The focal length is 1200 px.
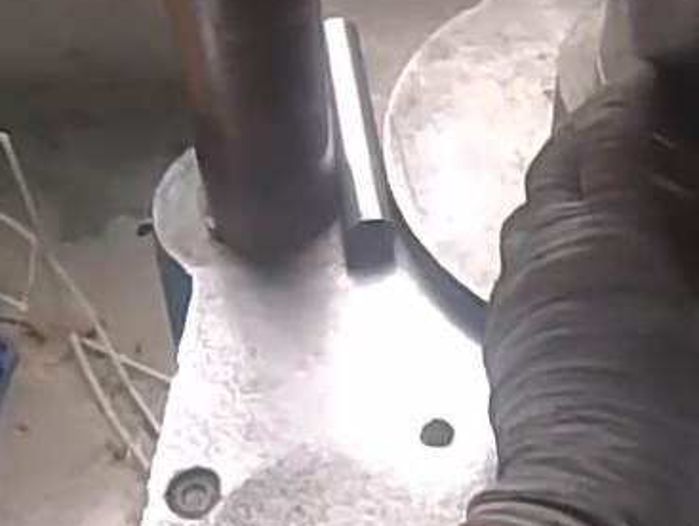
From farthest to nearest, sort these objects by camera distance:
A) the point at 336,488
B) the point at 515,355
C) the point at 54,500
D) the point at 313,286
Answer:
the point at 54,500
the point at 313,286
the point at 336,488
the point at 515,355

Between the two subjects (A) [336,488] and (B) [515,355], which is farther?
(A) [336,488]

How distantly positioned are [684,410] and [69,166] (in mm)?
944

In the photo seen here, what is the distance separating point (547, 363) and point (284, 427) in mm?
151

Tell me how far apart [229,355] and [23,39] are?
0.80 metres

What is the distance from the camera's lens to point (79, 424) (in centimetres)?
102.6

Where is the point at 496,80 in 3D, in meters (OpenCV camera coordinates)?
(0.076, -0.094, 0.617)

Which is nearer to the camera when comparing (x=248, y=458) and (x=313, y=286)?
(x=248, y=458)

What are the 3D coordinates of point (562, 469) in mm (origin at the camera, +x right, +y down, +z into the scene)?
(65, 63, 376)

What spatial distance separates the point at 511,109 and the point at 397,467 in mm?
203

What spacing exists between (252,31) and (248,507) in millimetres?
192

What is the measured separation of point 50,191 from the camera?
3.898 feet

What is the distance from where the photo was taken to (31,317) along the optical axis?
109.6 centimetres

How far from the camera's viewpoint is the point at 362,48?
0.66 meters

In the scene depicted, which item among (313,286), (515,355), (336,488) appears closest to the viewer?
(515,355)

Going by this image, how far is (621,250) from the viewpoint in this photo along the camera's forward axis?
400mm

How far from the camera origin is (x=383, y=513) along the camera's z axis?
48.3cm

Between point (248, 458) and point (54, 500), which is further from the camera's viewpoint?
point (54, 500)

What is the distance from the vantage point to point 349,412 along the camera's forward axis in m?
0.52

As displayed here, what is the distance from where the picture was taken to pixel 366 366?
1.752ft

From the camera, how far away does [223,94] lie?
51.2 centimetres

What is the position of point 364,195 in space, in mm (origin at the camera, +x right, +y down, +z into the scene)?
(7, -32, 571)

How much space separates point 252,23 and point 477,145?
0.15 m
